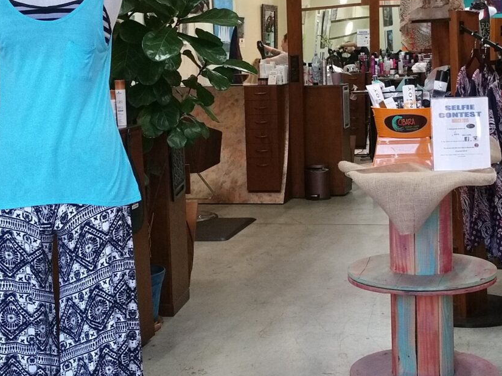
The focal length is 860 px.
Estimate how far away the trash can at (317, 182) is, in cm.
822.7
